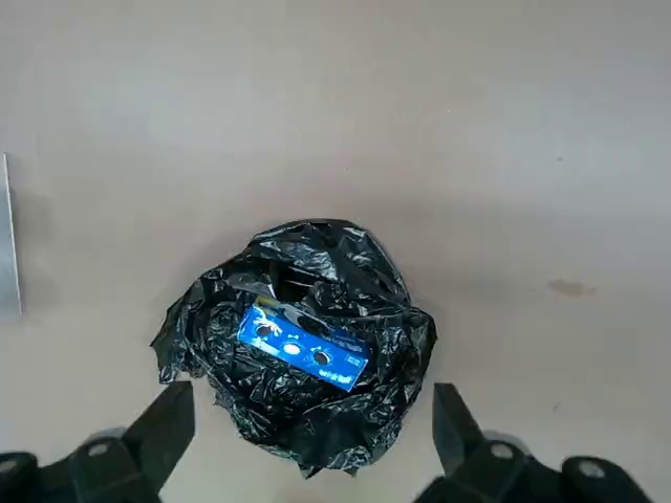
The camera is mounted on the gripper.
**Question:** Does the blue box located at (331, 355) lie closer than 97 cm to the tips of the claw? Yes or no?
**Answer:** yes

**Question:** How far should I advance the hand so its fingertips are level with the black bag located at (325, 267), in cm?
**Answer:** about 33.4 cm

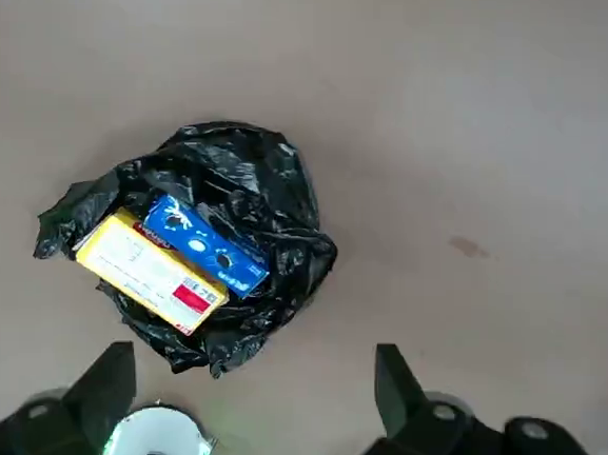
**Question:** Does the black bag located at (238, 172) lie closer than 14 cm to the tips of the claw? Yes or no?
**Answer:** no

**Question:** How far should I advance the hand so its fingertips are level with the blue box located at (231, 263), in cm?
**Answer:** about 40.1 cm

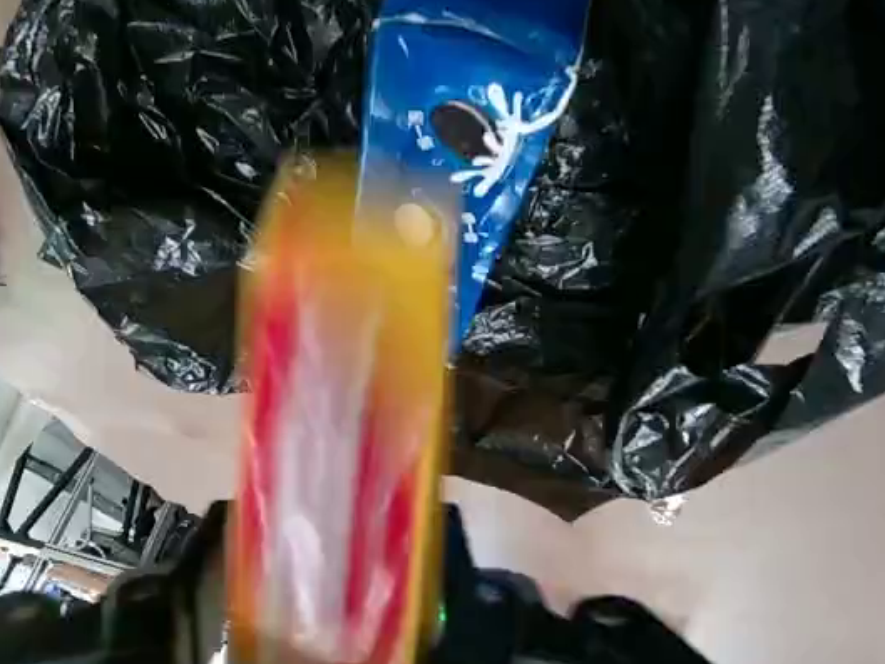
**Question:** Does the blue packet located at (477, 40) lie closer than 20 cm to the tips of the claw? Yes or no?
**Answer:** yes

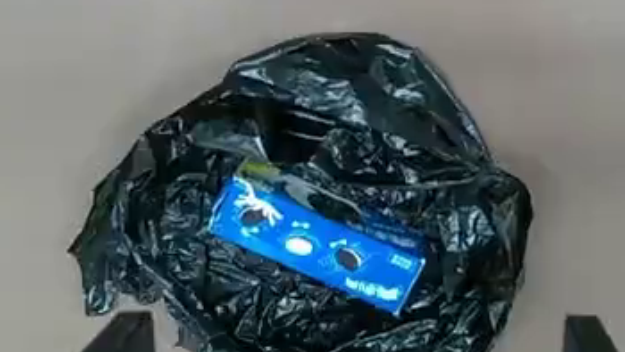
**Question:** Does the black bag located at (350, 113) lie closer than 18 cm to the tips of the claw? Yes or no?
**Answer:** no

